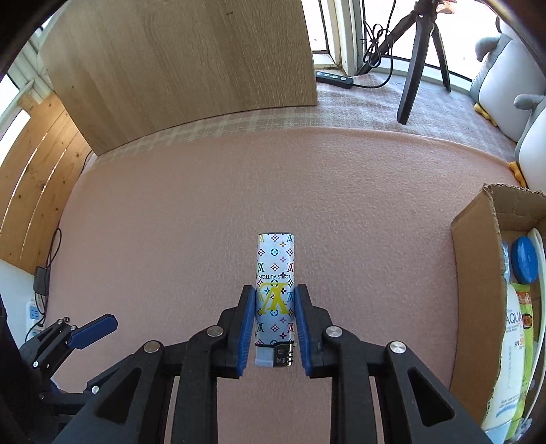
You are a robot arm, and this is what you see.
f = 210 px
> distance camera pixel (259, 327)
I need it in mm. Number only.
113
> Is the camera closer to pixel (181, 190) than to pixel (417, 250)?
No
> what depth is pixel (227, 189) at
I need it in mm. Number only.
214
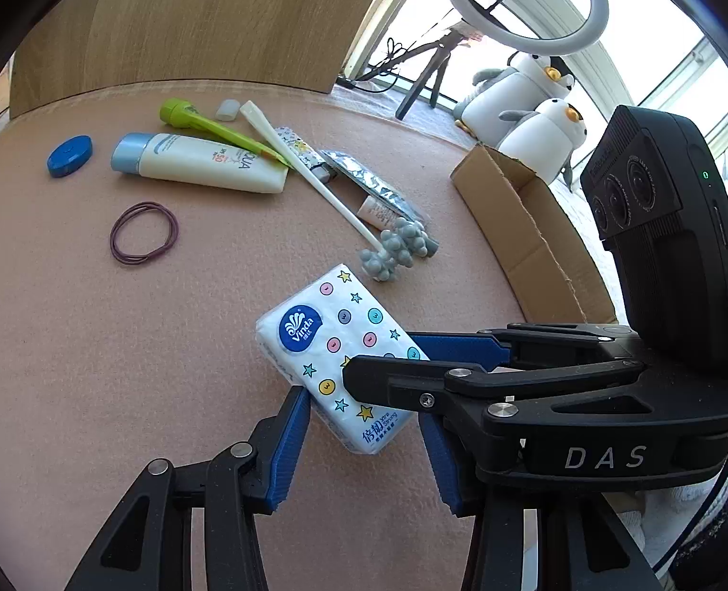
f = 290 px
> distance camera pixel (351, 403)
I need it in mm. Number only.
115
> Is the camera closer to pixel (232, 229) than to pixel (509, 233)?
Yes
> what depth is pixel (242, 401) at
I need it in mm. Number only.
142
